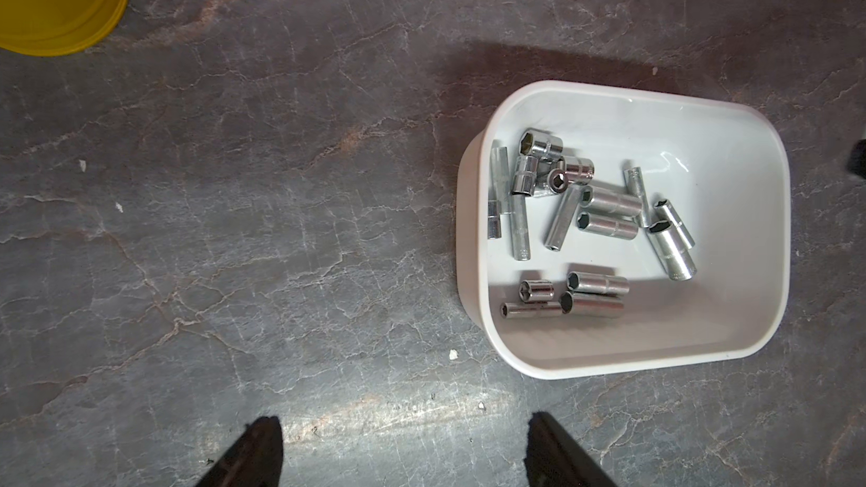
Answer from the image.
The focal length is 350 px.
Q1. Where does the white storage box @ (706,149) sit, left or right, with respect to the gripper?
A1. Right.

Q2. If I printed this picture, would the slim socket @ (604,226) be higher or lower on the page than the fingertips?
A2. Higher.

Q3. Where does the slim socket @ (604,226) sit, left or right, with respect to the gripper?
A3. Right.

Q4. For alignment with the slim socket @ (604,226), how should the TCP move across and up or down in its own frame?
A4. Right: 161mm, then down: 36mm.

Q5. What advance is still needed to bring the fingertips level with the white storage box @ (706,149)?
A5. 223mm.

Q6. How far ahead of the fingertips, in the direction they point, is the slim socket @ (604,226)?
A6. 191mm.

